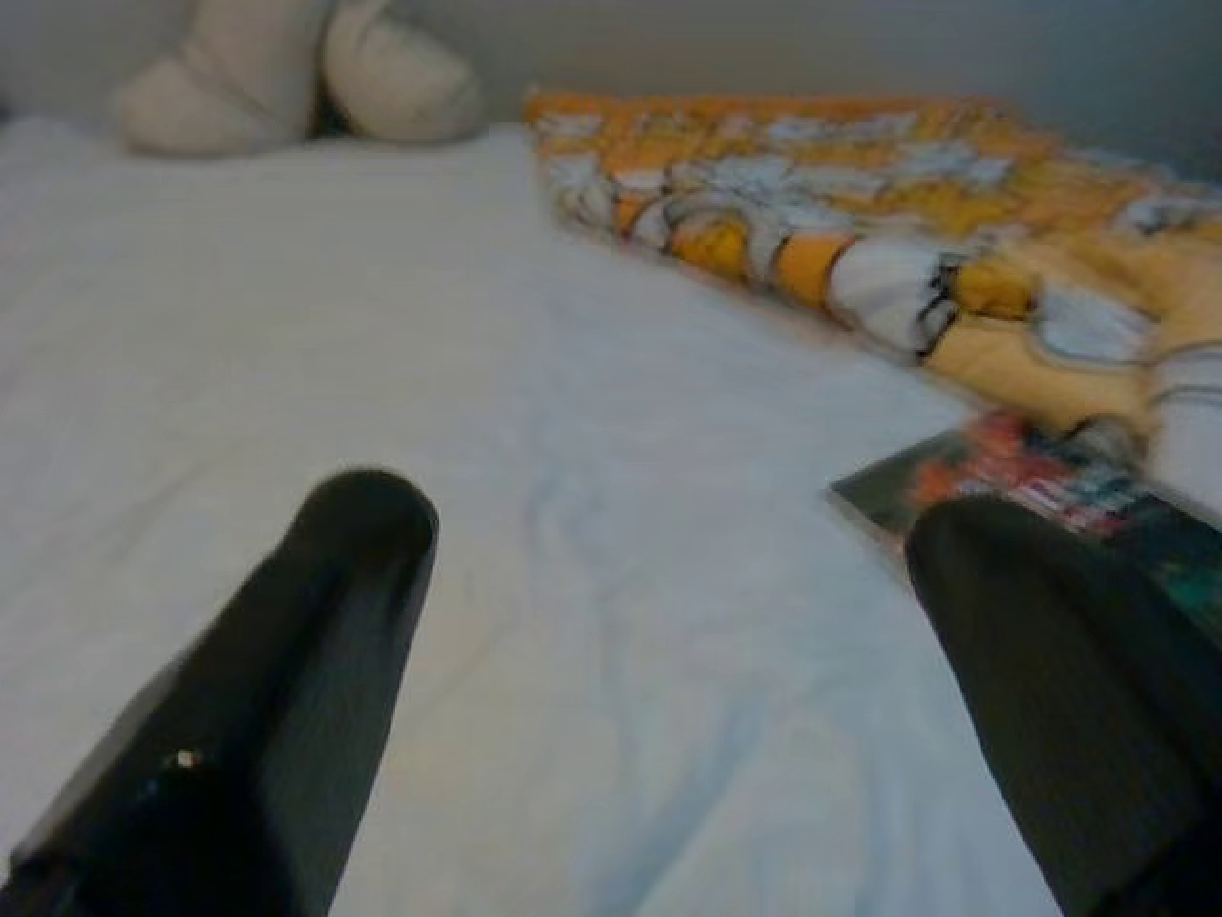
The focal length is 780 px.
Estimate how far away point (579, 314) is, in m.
0.625
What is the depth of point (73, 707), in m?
0.317
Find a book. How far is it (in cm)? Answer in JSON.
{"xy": [999, 453], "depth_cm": 43.8}
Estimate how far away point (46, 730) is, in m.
0.309
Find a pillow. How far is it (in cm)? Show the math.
Position in the image: (239, 86)
Opposite edges: (138, 78), (316, 78)
Size in pixels = 316 - 138 = 178 px
True size ~ 22.0 cm
Distance = focal length * true size / size in pixels = 780 * 22.0 / 178 = 96.4 cm
